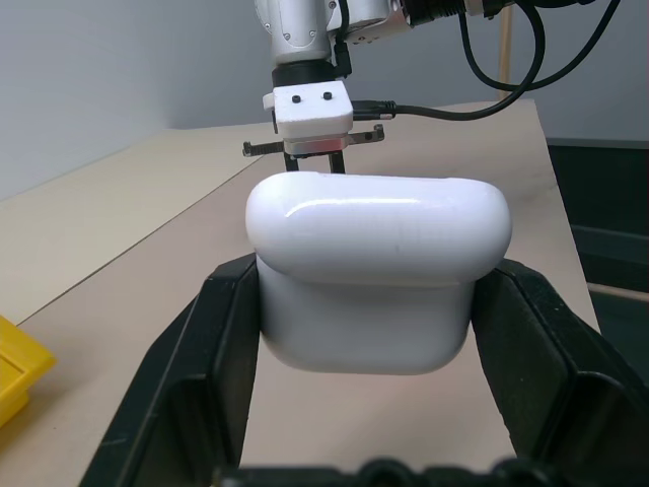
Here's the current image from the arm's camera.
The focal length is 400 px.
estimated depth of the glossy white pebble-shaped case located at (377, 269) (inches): 2.8
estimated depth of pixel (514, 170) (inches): 15.4
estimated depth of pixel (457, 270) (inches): 2.8
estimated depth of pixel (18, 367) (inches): 7.5
